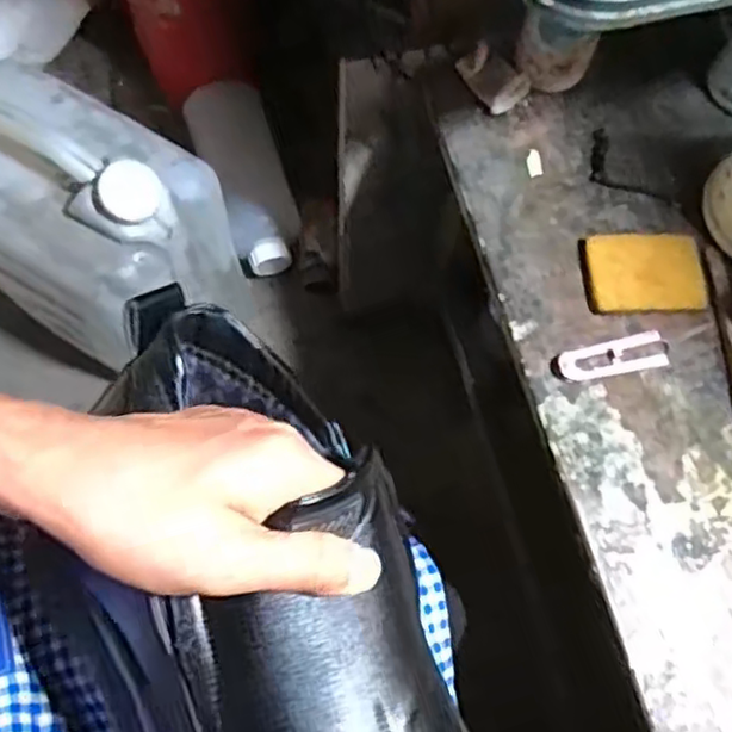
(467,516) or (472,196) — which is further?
(467,516)

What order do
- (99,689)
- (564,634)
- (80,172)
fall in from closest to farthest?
(99,689) → (80,172) → (564,634)

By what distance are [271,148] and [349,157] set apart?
328 millimetres

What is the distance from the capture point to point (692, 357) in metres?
0.485

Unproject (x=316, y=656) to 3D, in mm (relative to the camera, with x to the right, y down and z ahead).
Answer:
(-16, 97, 264)

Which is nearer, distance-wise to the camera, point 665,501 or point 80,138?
point 665,501

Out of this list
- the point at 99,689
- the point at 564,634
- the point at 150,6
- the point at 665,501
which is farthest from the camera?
the point at 150,6

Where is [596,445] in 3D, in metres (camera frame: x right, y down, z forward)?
(0.136, 0.047, 0.468)

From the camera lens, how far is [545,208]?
0.516 metres

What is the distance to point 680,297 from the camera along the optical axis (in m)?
0.492

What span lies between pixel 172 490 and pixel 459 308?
2.138 ft

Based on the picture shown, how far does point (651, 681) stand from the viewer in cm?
43.0

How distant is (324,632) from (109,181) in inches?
16.56

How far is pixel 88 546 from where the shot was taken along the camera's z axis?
232 millimetres

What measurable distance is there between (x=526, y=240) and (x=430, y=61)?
0.145 metres

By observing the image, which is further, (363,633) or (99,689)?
(99,689)

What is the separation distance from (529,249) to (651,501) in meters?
0.172

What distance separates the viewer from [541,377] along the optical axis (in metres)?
0.479

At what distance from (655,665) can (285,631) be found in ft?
0.869

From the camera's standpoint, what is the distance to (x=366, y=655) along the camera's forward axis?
0.896 feet

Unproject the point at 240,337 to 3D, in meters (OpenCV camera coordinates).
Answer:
(-0.052, -0.011, 0.325)

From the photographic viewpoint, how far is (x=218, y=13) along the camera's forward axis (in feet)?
2.655

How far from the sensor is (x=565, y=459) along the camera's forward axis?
1.522 feet
